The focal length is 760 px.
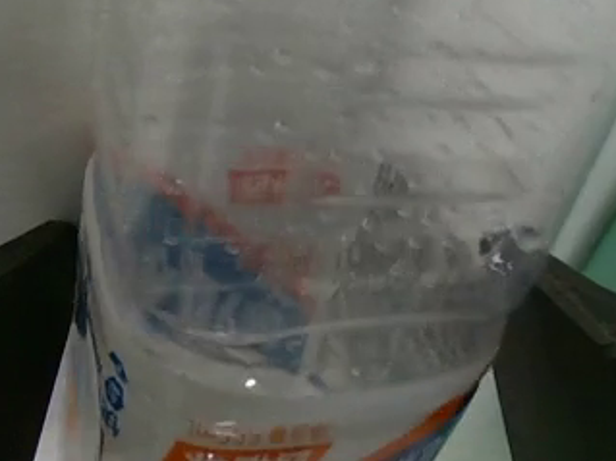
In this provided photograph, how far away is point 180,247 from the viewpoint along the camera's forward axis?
9.9 cm

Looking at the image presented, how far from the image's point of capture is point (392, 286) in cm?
10.6

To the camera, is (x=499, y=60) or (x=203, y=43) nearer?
(x=203, y=43)

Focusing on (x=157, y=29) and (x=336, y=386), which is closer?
(x=336, y=386)

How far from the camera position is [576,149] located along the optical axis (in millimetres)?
182

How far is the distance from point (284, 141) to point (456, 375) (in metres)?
0.05

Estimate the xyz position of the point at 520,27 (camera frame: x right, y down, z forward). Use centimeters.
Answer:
(4.3, -4.1, 15.1)

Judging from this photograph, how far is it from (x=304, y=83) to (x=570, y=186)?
8.7 centimetres

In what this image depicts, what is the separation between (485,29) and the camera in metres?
0.15

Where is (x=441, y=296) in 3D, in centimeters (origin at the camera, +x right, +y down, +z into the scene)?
(1.9, 0.9, 10.8)

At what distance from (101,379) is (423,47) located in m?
0.08

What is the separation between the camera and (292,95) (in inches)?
5.34

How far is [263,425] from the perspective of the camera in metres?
0.10

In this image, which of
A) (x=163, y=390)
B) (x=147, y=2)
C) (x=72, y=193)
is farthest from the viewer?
(x=72, y=193)

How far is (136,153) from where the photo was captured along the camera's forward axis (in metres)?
0.14

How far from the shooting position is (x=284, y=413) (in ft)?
0.33

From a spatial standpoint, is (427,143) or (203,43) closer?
(203,43)

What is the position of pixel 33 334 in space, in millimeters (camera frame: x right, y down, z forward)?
(-46, 17, 127)

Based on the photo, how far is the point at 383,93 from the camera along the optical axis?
14.3 cm

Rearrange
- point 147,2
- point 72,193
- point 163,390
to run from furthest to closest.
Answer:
1. point 72,193
2. point 147,2
3. point 163,390

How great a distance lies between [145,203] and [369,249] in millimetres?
31

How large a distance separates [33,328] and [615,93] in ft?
0.45
